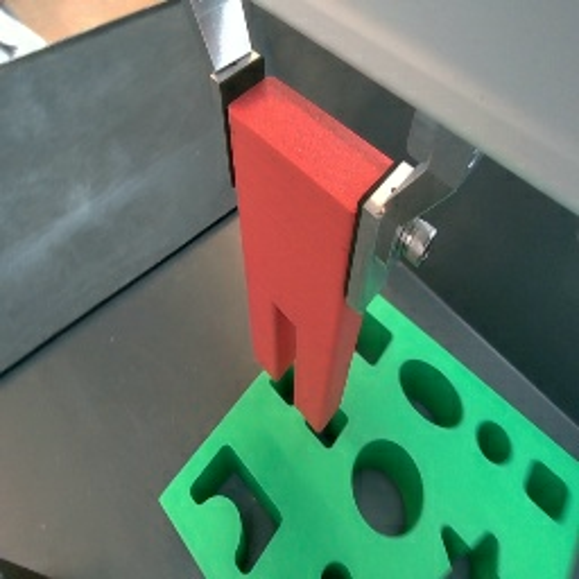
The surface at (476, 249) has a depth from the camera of 13.9 inches.
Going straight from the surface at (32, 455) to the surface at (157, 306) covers 6.0 inches.
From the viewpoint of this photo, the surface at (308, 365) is 7.5 inches away.
